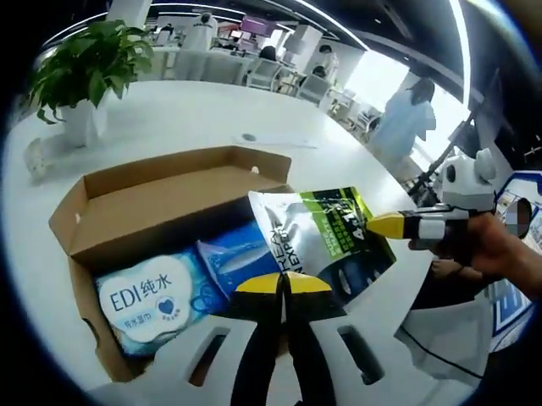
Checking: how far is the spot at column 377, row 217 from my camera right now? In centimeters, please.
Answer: around 19.0 centimeters
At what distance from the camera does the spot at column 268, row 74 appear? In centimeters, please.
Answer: around 242.6 centimeters
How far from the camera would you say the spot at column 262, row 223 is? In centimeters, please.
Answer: around 13.6 centimeters
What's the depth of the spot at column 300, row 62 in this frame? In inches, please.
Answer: around 163.8 inches
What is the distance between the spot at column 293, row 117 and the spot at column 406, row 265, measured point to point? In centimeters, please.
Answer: around 71.8 centimeters
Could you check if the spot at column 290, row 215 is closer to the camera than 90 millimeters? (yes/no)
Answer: no
